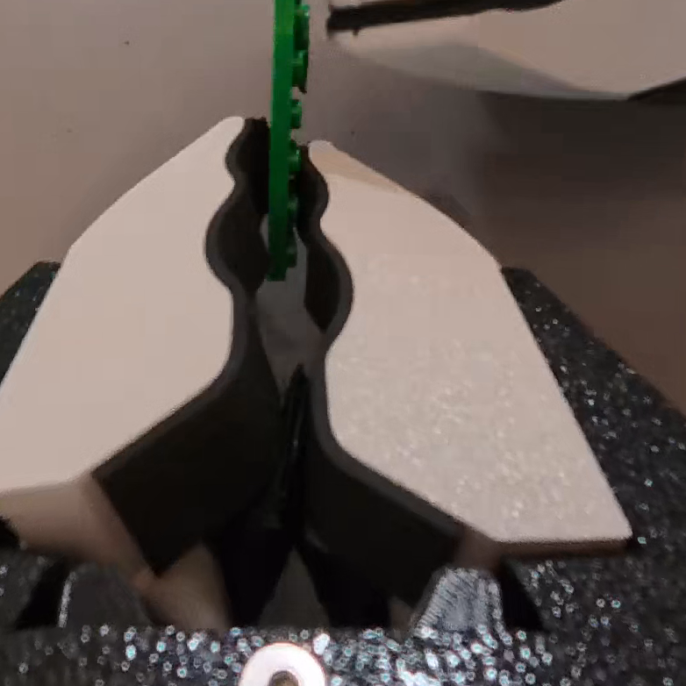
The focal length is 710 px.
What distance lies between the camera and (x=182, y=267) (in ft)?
0.300

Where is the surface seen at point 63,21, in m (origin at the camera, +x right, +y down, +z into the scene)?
(-0.066, -0.076, 0.148)

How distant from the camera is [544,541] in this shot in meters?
0.070

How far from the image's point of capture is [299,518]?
0.485 ft

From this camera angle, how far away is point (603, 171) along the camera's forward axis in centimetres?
19.7

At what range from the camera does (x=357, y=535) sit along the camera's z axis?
7.8 centimetres

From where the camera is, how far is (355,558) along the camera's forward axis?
81 millimetres

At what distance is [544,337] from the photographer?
8.8cm

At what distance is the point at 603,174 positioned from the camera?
0.647 feet

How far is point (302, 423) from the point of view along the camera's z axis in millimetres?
151
